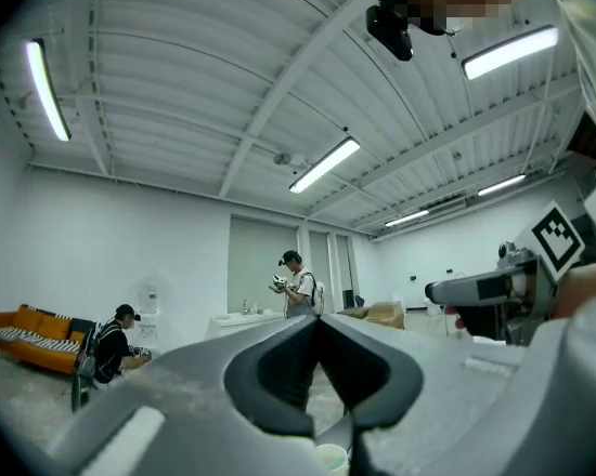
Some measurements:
How far is point (389, 245) located from point (397, 92)?
[a] 7.37 m [b] 4.52 m
b
How far apart, point to point, are point (223, 228) and point (208, 170)?
[a] 1.00 m [b] 0.52 m
a
Please report the distance between the lens and point (208, 170).
[a] 0.32 m [b] 2.22 m [c] 0.62 m [d] 1.17 m
b
Is point (389, 245) further back in the scene than point (223, 228)?
[a] Yes [b] No
a
Which sits further from the lens, point (397, 92) or point (448, 137)?
[a] point (448, 137) [b] point (397, 92)
a
